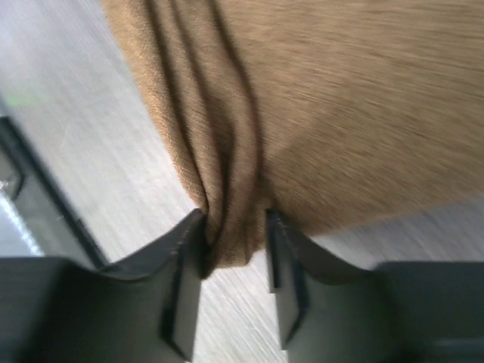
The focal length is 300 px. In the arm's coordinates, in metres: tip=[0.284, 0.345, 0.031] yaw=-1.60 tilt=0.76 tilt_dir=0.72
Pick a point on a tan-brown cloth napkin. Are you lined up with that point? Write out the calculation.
Tan-brown cloth napkin: at (331, 113)
Where the gripper would land if lowered straight down: (237, 216)
Error right in the image ≈ 0.040 m
Error up in the image ≈ 0.054 m
Image right, in the arm's axes = (cos(yaw), sin(yaw)) = (cos(-1.60), sin(-1.60)) = (-0.029, -1.000)
Image up, in the arm's axes = (-sin(yaw), cos(yaw)) = (1.000, -0.029)
Move = error right × image right + error up × image up = 0.040 × (-0.029, -1.000) + 0.054 × (1.000, -0.029) = (0.053, -0.042) m
Target = tip + move = (0.284, 0.345) + (0.053, -0.042) = (0.337, 0.303) m
Distance to move = √(0.053² + (-0.042)²) = 0.068 m
Lined up (within 0.02 m)? 0.068 ≥ 0.02, so no
